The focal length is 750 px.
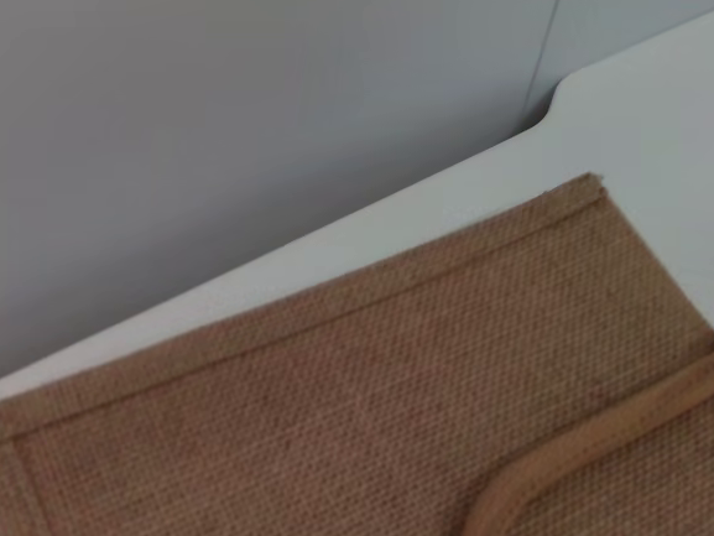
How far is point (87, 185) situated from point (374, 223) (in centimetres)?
13.2

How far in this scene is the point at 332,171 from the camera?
0.374 meters

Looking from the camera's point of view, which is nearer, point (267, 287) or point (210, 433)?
point (210, 433)

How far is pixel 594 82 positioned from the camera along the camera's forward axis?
1.479ft

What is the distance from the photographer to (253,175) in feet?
1.112

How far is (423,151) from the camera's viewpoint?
1.350ft

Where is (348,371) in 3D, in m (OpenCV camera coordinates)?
(-0.003, 0.040, 0.289)

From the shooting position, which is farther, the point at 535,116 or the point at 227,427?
the point at 535,116

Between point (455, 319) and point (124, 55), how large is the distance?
159mm

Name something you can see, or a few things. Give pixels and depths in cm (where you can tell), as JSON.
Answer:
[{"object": "bag", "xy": [340, 416], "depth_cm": 28.0}, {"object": "handle", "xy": [559, 458]}]

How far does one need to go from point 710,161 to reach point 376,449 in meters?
0.261

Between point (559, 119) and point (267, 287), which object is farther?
point (559, 119)

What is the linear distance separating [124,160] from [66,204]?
2.7cm

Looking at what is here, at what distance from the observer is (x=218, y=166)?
12.65 inches

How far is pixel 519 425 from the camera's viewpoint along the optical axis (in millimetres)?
286

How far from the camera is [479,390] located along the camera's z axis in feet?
0.957

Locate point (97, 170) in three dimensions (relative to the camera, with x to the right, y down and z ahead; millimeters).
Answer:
(-97, -37, 283)

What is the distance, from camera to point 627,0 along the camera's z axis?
44.0 cm
